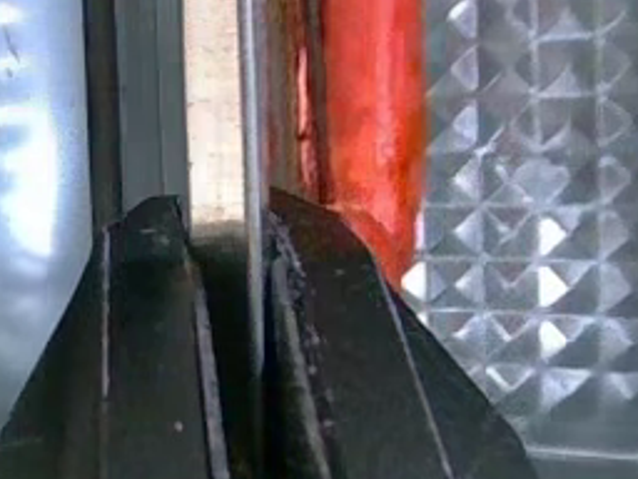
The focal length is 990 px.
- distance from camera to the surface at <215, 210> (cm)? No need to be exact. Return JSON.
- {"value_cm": 8}
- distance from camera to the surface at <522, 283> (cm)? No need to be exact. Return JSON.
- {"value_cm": 27}
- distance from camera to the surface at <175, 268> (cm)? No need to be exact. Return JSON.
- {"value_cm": 8}
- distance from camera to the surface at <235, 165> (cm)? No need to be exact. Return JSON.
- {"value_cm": 8}
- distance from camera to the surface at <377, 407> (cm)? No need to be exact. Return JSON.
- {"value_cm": 7}
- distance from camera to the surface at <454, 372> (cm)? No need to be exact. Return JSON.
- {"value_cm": 7}
